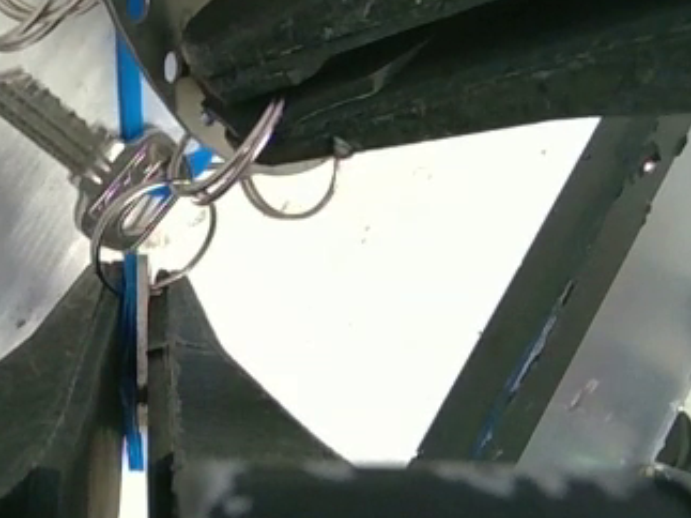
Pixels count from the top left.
Input: What distance is the surface at (63, 133) from the camera at? Reply in plain English.
Output: In camera coordinates, the surface at (63, 133) has a depth of 14.5 centimeters.
Input: Compute the depth of the surface at (546, 212) in camera coordinates. Reply in plain English.
Output: From the lens, the surface at (546, 212) is about 39.1 centimeters away.
Input: How far is it from the surface at (251, 317) over to the surface at (63, 133)? Reply in plain English.
Output: The surface at (251, 317) and the surface at (63, 133) sit about 9.9 centimeters from each other.
Input: Who's farther from the camera here, the surface at (178, 69) or the surface at (251, 317)? Reply in plain English.
Output: Checking the surface at (178, 69) against the surface at (251, 317), the farther from the camera turns out to be the surface at (251, 317).
Input: If I drew a straight line from the surface at (178, 69) to the surface at (3, 444), how long would it be? Reply in plain English.
Output: The distance of the surface at (178, 69) from the surface at (3, 444) is about 6.5 centimeters.
Input: ok so the surface at (157, 187) and the surface at (3, 444), which one is further away from the camera in this shot
Reply in plain English.
Output: For the surface at (157, 187) versus the surface at (3, 444), the deeper object is the surface at (157, 187).
Input: What is the distance between the camera and the surface at (140, 290)? Reply in plain English.
Output: The surface at (140, 290) sits 13.2 centimeters from the camera.
